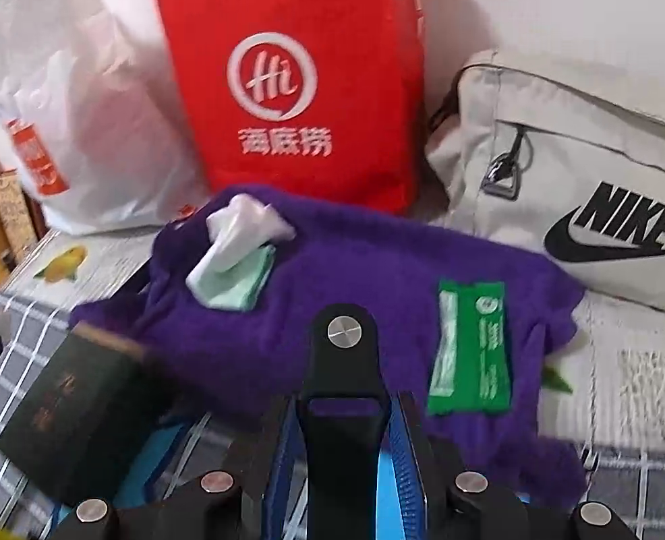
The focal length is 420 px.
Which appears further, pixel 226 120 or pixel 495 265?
pixel 226 120

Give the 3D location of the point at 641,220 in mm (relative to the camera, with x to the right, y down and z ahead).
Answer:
(246, -44, 264)

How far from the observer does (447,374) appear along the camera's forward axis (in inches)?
10.48

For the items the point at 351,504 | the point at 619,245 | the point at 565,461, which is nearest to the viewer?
the point at 351,504

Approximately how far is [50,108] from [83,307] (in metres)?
0.209

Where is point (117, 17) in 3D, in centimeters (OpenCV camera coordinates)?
(-29.7, -35.5, 44.0)

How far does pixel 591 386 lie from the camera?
0.254 m

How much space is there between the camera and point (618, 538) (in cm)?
5.0

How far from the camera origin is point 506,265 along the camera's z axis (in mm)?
321

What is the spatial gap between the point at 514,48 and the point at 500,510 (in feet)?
1.444

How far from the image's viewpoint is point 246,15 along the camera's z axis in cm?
30.1

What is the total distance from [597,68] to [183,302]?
42.8cm

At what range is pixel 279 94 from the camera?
1.136ft

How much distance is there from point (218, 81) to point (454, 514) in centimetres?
38.9

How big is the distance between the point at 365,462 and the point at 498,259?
25.6 cm

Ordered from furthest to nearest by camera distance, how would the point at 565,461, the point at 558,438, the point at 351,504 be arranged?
the point at 558,438 → the point at 565,461 → the point at 351,504

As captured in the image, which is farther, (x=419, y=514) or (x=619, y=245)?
(x=619, y=245)

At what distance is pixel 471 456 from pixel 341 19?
12.68 inches

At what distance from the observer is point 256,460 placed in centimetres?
8.4

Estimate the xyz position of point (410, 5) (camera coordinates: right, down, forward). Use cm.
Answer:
(6.4, -22.7, 29.9)

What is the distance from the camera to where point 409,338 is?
0.985 ft

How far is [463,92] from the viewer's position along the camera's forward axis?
32.7 centimetres

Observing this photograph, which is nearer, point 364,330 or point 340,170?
point 364,330
